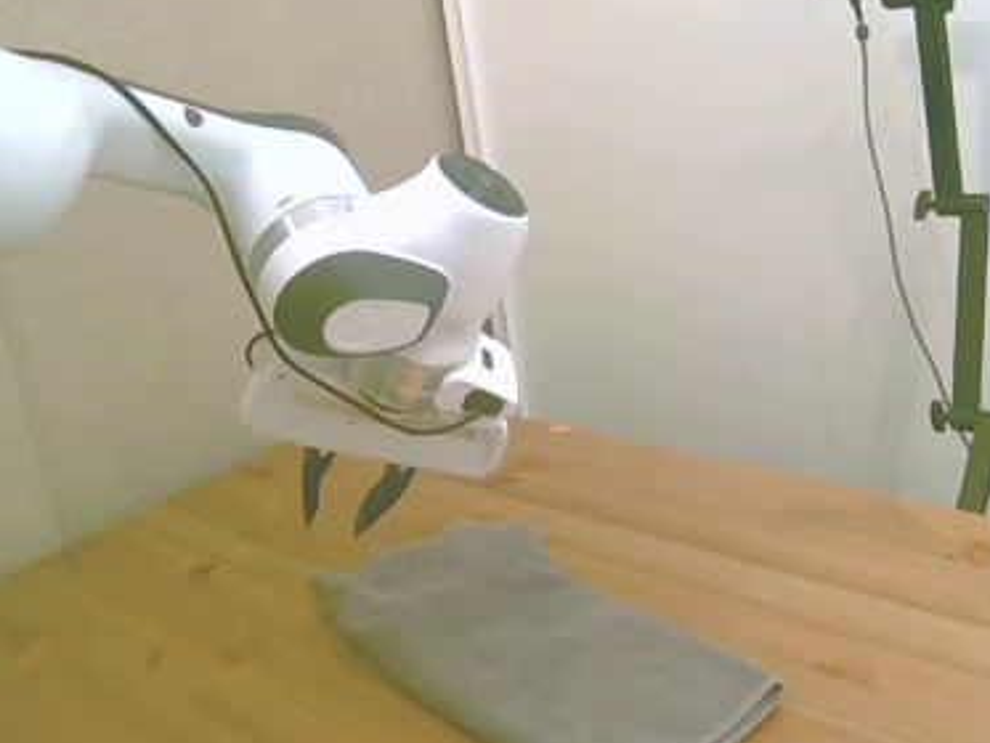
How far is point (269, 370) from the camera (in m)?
0.743
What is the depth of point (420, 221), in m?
0.649
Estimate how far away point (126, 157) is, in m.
0.621
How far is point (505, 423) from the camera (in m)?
0.783
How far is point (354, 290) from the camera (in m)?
0.621
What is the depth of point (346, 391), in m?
0.756
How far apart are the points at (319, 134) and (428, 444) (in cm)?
25.0
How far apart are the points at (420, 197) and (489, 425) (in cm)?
20.8
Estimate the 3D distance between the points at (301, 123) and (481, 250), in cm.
15.8
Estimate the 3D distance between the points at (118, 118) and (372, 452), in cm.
32.2
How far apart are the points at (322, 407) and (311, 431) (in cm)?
2.4
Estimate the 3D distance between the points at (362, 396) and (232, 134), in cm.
21.2
